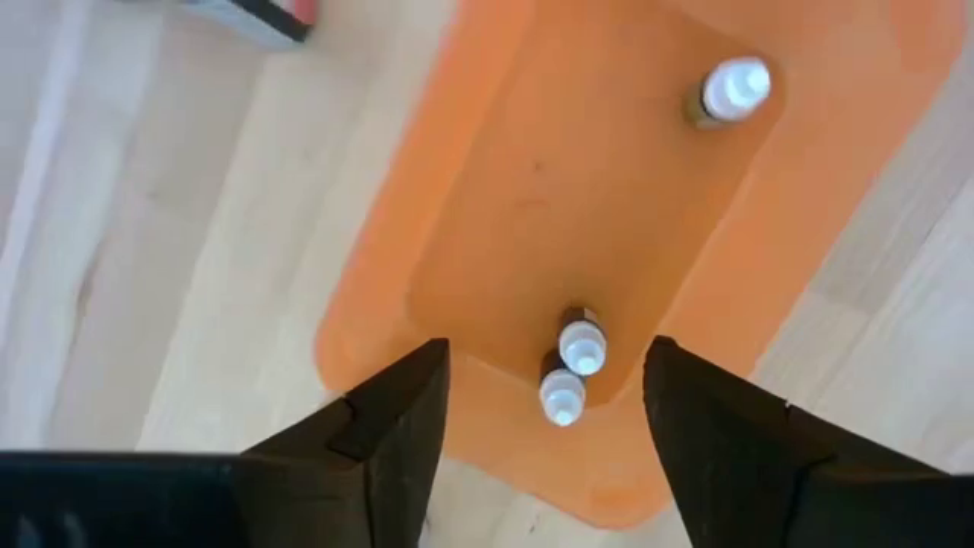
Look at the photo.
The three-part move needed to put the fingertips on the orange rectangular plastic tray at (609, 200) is 2 inches right, 1 inch up and 4 inches forward.
